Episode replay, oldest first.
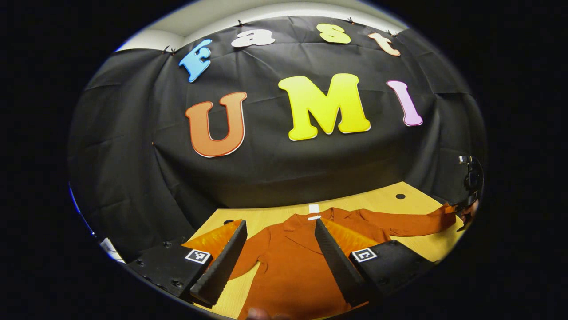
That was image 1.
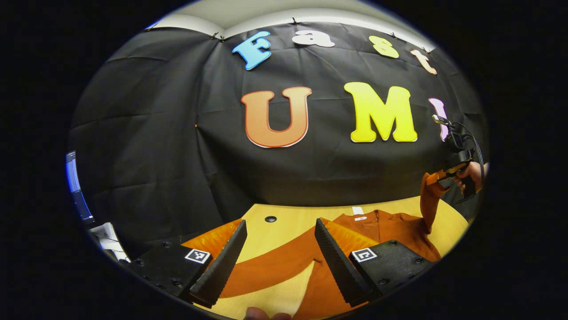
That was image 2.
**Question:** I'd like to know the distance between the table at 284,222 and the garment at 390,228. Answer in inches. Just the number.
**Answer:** 16.9

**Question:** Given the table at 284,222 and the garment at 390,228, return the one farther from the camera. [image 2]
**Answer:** table

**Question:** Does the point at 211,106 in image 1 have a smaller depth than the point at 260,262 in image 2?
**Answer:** nope

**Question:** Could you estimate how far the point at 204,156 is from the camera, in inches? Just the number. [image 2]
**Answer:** 25.1

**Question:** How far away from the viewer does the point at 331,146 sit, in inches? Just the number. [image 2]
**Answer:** 21.4

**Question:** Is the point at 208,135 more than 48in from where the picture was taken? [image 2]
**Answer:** nope

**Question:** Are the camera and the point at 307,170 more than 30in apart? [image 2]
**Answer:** nope

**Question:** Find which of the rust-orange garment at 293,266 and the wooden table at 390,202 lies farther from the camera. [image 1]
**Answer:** wooden table

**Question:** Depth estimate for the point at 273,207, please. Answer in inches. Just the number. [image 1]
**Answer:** 26.8

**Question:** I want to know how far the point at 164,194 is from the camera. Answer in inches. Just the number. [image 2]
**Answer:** 19.1

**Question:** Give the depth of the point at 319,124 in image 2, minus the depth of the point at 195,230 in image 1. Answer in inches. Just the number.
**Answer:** -4.4

